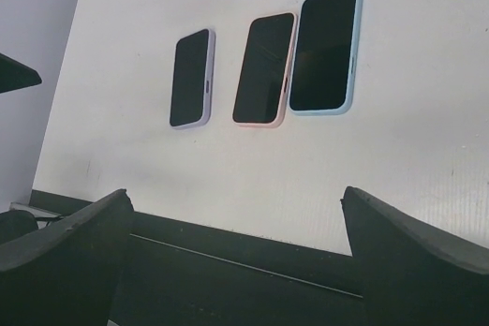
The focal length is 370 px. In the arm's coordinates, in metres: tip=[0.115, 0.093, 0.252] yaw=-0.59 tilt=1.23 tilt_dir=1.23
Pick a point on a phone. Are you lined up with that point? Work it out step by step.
Phone: pixel (261, 98)
Spot straight below the gripper: (393, 225)
Error right in the image ≈ -0.137 m
Error up in the image ≈ 0.160 m
Image right, in the arm's axes = (cos(yaw), sin(yaw)) = (cos(-0.59), sin(-0.59)) = (0.831, -0.556)
Image up, in the arm's axes = (-sin(yaw), cos(yaw)) = (0.556, 0.831)
Move = error right * image right + error up * image up = -0.137 * (0.831, -0.556) + 0.160 * (0.556, 0.831) = (-0.025, 0.209) m
Goal = tip + move = (0.115, 0.093) + (-0.025, 0.209) = (0.090, 0.302) m
Length of the move = sqrt((-0.025)^2 + 0.209^2) = 0.210 m
Lined up (within 0.02 m)? 0.210 >= 0.02, so no
